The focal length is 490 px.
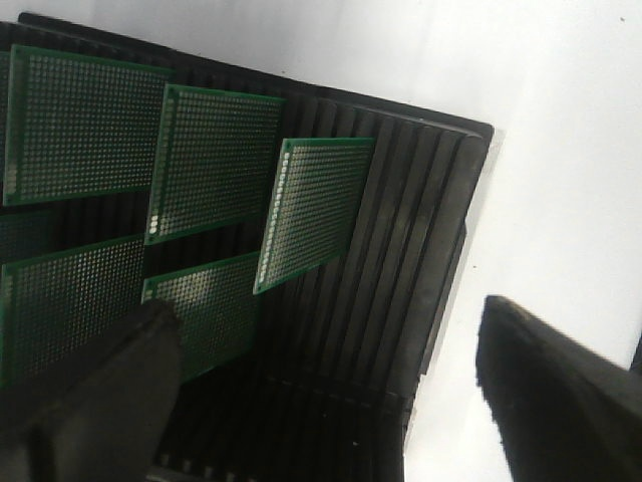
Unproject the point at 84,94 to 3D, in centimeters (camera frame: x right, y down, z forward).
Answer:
(-9.7, -5.0, 20.2)

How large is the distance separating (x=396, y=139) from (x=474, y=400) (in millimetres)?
158

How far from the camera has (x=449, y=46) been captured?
0.26 meters

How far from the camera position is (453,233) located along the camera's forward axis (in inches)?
9.37

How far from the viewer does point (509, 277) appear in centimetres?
26.9

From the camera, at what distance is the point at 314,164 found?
0.19 metres

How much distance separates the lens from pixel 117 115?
21.9cm

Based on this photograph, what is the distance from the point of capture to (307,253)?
0.691 feet

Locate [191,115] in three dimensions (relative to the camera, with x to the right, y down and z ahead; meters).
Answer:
(-0.048, -0.038, 0.183)

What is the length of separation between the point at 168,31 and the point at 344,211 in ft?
0.47

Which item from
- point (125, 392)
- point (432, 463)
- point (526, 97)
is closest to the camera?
point (125, 392)

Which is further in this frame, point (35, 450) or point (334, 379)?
point (334, 379)

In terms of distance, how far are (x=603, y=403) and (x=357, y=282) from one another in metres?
0.19

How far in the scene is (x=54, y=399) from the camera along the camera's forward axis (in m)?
0.07

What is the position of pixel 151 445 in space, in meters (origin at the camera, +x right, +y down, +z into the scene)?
(-0.033, 0.044, 0.096)

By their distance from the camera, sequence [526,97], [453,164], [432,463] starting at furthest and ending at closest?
[432,463] > [526,97] > [453,164]

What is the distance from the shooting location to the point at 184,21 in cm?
27.1

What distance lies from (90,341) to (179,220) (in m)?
0.11

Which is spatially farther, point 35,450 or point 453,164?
point 453,164

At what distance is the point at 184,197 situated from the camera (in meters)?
0.19

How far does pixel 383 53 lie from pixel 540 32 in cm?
7.8

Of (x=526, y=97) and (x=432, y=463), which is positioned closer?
(x=526, y=97)

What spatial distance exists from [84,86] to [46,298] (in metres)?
0.09
